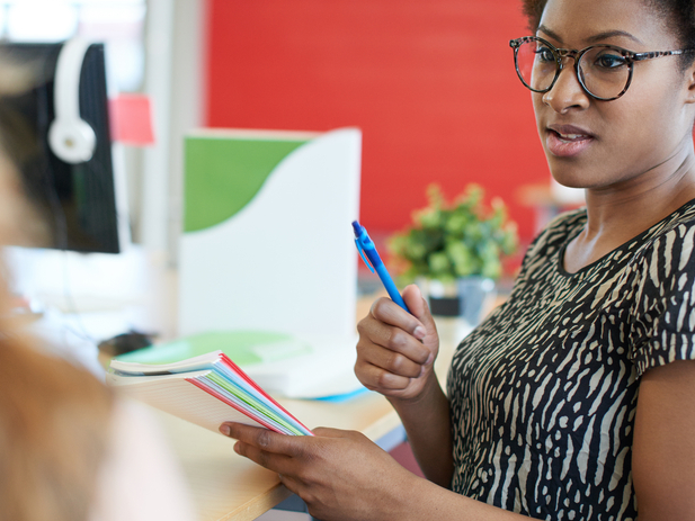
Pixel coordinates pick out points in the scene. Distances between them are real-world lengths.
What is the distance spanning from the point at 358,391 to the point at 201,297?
1.50 ft

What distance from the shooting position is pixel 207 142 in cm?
166

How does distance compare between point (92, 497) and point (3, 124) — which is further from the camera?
point (3, 124)

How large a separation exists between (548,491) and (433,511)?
13 cm

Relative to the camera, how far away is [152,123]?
2.22 m

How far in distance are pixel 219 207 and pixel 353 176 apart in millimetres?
255

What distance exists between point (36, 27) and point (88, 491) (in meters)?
6.23

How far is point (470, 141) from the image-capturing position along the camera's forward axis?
5.80 metres

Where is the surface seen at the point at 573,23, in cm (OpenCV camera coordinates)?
(26, -27, 103)

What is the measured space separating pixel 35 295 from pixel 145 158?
4362mm

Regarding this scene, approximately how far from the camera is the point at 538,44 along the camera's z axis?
110 cm

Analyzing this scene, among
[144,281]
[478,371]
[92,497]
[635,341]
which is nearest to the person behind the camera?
[92,497]

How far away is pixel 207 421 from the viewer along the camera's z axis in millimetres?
1012

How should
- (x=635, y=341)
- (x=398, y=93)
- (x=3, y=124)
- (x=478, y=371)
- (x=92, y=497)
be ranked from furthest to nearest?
(x=398, y=93) → (x=3, y=124) → (x=478, y=371) → (x=635, y=341) → (x=92, y=497)

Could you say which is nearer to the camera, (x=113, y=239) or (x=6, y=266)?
(x=6, y=266)

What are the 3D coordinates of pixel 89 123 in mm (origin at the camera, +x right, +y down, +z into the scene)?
(-440, -234, 1517)

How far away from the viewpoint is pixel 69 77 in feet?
4.93

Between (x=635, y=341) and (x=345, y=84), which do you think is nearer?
(x=635, y=341)

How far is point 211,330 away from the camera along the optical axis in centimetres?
163

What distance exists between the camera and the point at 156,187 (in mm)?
6047

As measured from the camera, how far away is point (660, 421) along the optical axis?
815 millimetres

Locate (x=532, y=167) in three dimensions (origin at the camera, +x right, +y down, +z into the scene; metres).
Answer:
(1.18, -0.60, 5.76)

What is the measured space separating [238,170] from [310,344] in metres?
0.38
